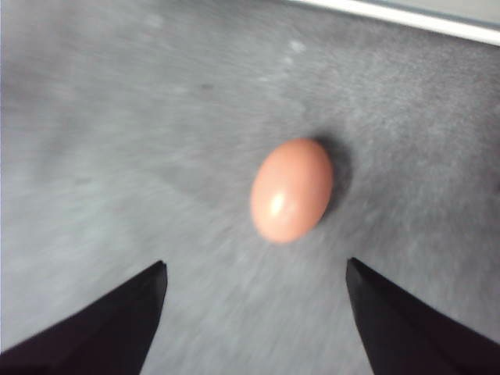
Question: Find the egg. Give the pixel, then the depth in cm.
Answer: (291, 191), 18.7 centimeters

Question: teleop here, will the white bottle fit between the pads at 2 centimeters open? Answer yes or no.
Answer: I don't see any white bottle in this image.

